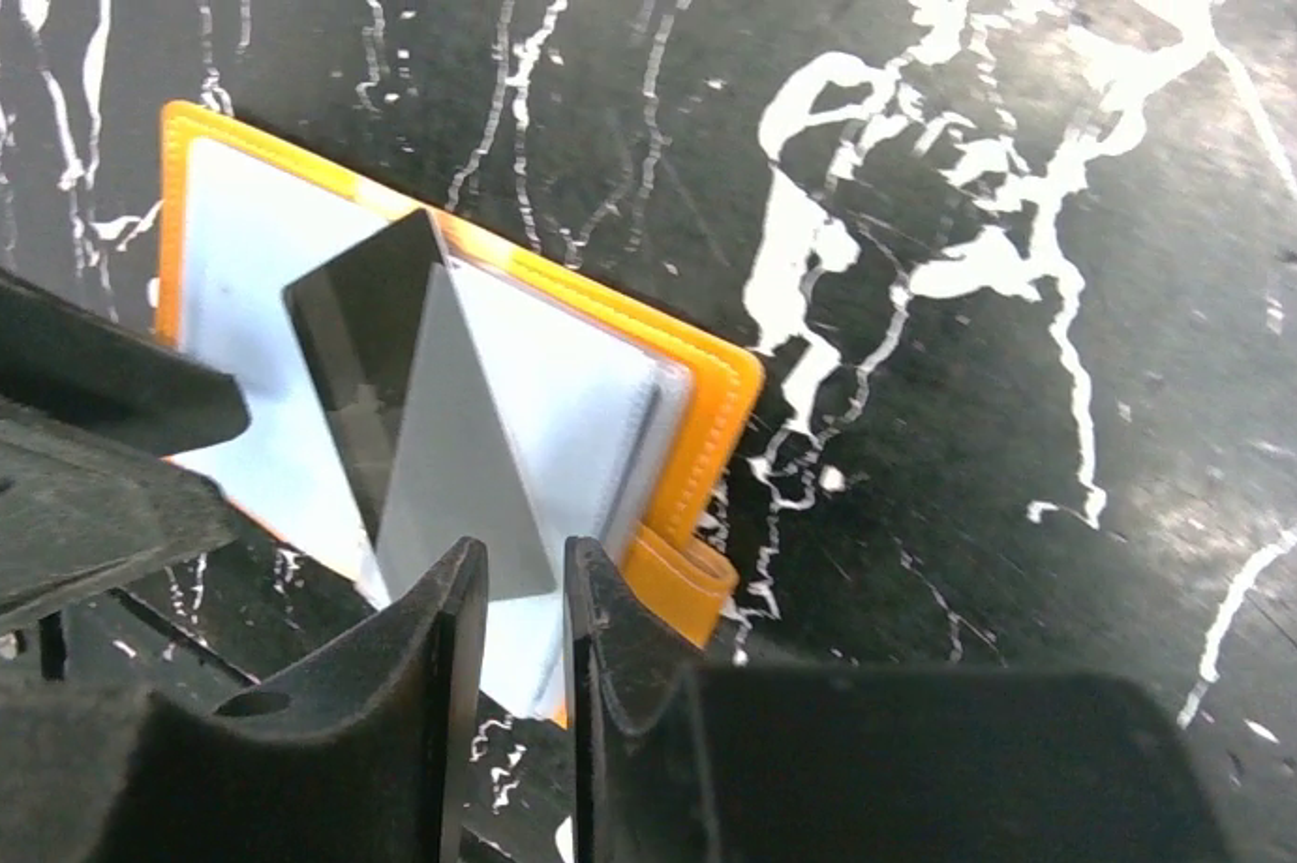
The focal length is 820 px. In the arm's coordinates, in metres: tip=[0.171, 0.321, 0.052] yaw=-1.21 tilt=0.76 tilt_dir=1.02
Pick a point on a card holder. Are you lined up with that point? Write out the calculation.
Card holder: at (680, 573)
Spot straight below the gripper: (577, 516)
Offset right in the picture ≈ 0.021 m
Offset up in the picture ≈ -0.010 m
Picture right, in the arm's axes = (cos(yaw), sin(yaw)) = (cos(-1.21), sin(-1.21)) = (0.353, -0.936)
Picture up, in the arm's axes = (-sin(yaw), cos(yaw)) = (0.936, 0.353)
Move = offset right × picture right + offset up × picture up = 0.021 × (0.353, -0.936) + (-0.010) × (0.936, 0.353) = (-0.002, -0.023) m
Target = tip + move = (0.171, 0.321) + (-0.002, -0.023) = (0.169, 0.298) m
Distance to move = √((-0.002)² + (-0.023)²) = 0.023 m
Lined up (within 0.02 m)? 0.023 ≥ 0.02, so no
